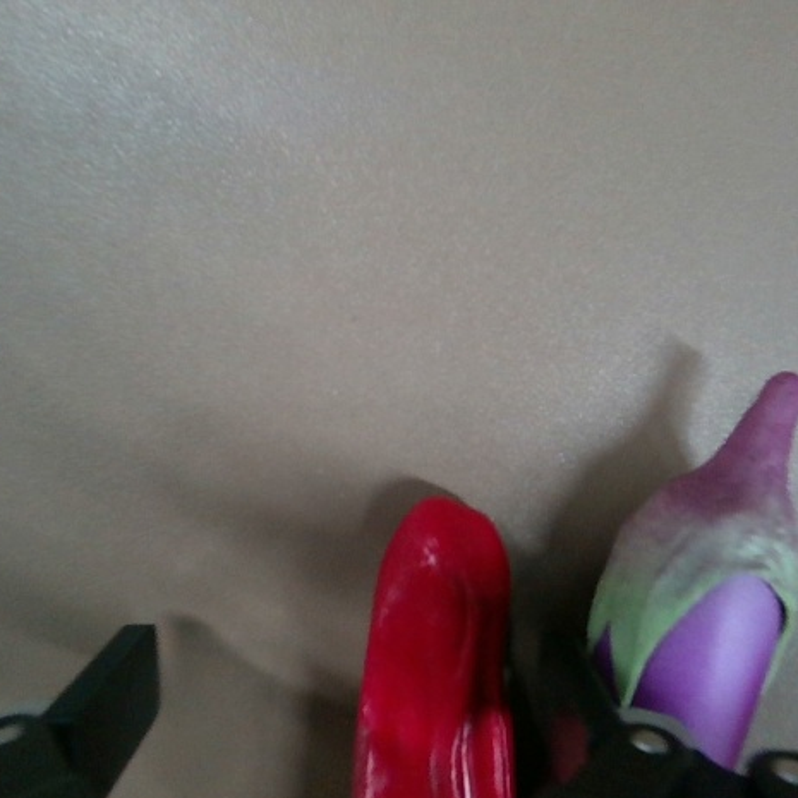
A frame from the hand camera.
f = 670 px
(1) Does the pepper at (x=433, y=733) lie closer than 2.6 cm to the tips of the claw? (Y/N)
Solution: N
